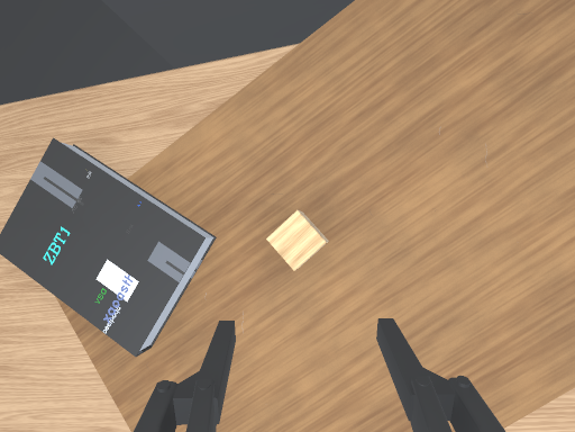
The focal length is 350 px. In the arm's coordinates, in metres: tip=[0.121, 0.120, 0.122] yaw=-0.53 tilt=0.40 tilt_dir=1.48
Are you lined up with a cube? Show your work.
Cube: at (297, 240)
Spot straight below the gripper: (324, 286)
Offset right in the picture ≈ -0.020 m
Offset up in the picture ≈ 0.042 m
Picture right, in the arm's axes = (cos(yaw), sin(yaw)) = (cos(-0.53), sin(-0.53)) = (0.863, -0.506)
Picture up, in the arm's axes = (-sin(yaw), cos(yaw)) = (0.506, 0.863)
Move = offset right * picture right + offset up * picture up = -0.020 * (0.863, -0.506) + 0.042 * (0.506, 0.863) = (0.004, 0.046) m
Goal = tip + move = (0.121, 0.120) + (0.004, 0.046) = (0.125, 0.166) m
Length of the move = sqrt(0.004^2 + 0.046^2) = 0.046 m
Lined up (within 0.02 m)? 0.046 >= 0.02, so no
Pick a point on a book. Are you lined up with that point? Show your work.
Book: at (103, 245)
Spot straight below the gripper: (324, 286)
Offset right in the picture ≈ -0.198 m
Offset up in the picture ≈ 0.038 m
Picture right, in the arm's axes = (cos(yaw), sin(yaw)) = (cos(-0.53), sin(-0.53)) = (0.863, -0.506)
Picture up, in the arm's axes = (-sin(yaw), cos(yaw)) = (0.506, 0.863)
Move = offset right * picture right + offset up * picture up = -0.198 * (0.863, -0.506) + 0.038 * (0.506, 0.863) = (-0.152, 0.133) m
Goal = tip + move = (0.121, 0.120) + (-0.152, 0.133) = (-0.031, 0.253) m
Length of the move = sqrt((-0.152)^2 + 0.133^2) = 0.202 m
Lined up (within 0.02 m)? 0.202 >= 0.02, so no
